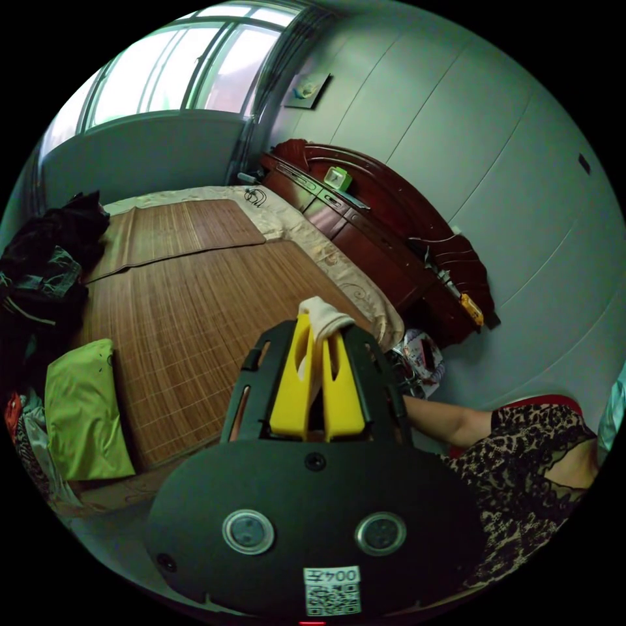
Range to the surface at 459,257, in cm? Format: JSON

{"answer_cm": 180}

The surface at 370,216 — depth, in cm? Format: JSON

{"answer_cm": 214}

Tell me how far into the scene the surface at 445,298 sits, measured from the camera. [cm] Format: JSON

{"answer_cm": 200}

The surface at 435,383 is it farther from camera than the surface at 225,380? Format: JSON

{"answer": true}

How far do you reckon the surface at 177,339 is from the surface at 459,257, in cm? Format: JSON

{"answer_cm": 279}

